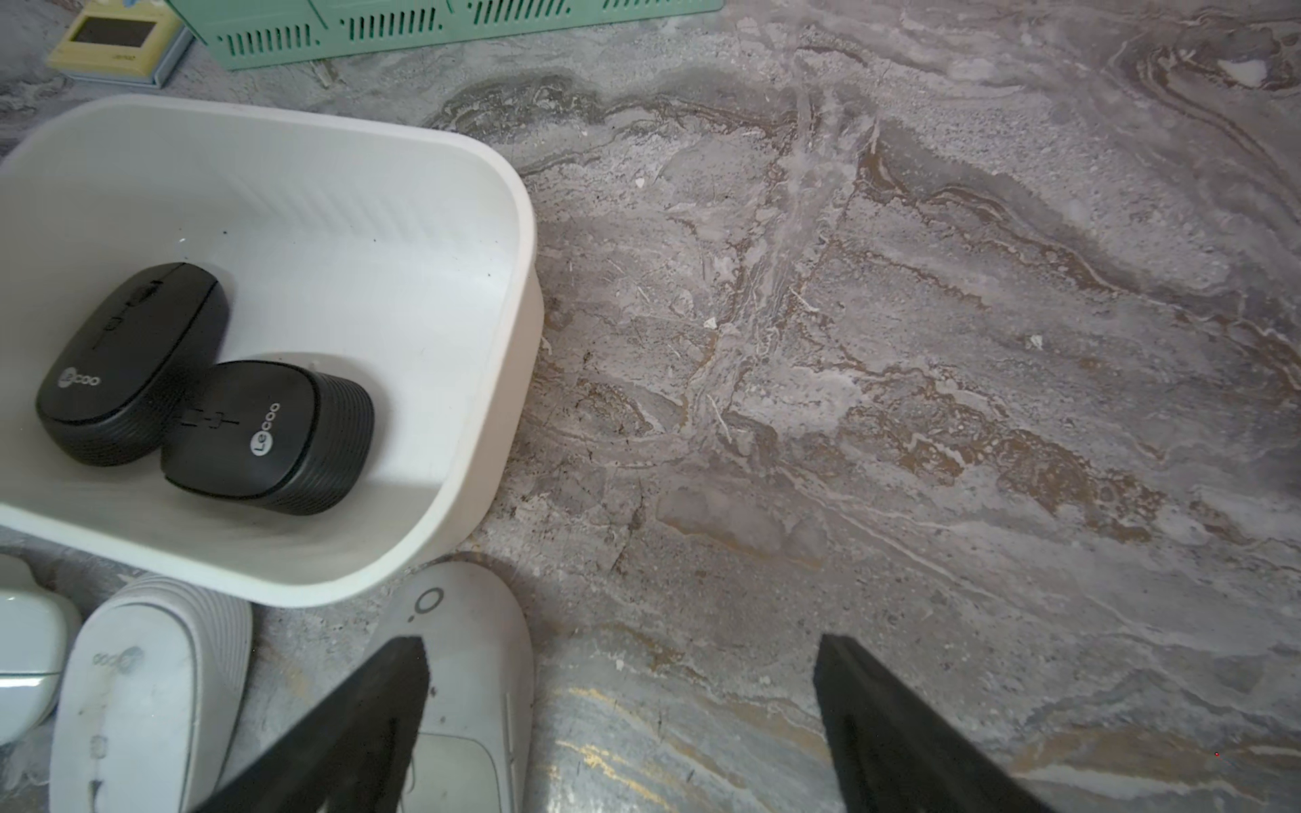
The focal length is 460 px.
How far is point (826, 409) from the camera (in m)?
0.204
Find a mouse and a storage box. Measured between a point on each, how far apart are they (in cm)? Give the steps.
Mouse: at (137, 353), depth ≈ 20.7 cm
Storage box: at (359, 230), depth ≈ 24.6 cm
Difference across the image ≈ 10.3 cm
Depth difference = 24.6 - 20.7 = 3.9 cm
Total distance = √(difference across the image² + depth difference²) = √(10.3² + 3.9²) = 11.0 cm
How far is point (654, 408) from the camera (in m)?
0.211
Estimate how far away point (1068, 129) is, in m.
0.235
